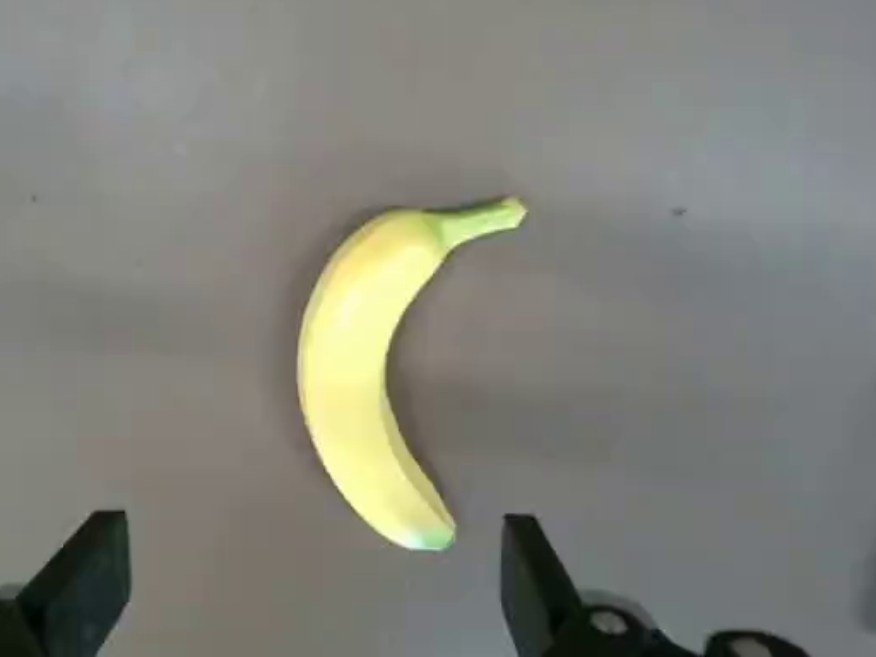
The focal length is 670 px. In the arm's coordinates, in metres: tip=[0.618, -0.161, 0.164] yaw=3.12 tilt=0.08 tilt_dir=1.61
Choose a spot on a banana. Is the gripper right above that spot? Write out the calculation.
Banana: pixel (378, 368)
Where the gripper would land: (338, 362)
Gap right in the image: about 0.017 m
Gap up in the image: about -0.005 m
Image right, in the arm's axes = (cos(yaw), sin(yaw)) = (cos(3.12), sin(3.12)) = (-1.000, 0.022)
Image up, in the arm's axes = (-sin(yaw), cos(yaw)) = (-0.022, -1.000)
Move = gap right * image right + gap up * image up = 0.017 * (-1.000, 0.022) + (-0.005) * (-0.022, -1.000) = (-0.017, 0.005) m
New position = tip + move = (0.618, -0.161) + (-0.017, 0.005) = (0.601, -0.156) m
Distance to move = sqrt((-0.017)^2 + 0.005^2) = 0.018 m
Lined up (within 0.02 m)? 0.018 < 0.02, so yes
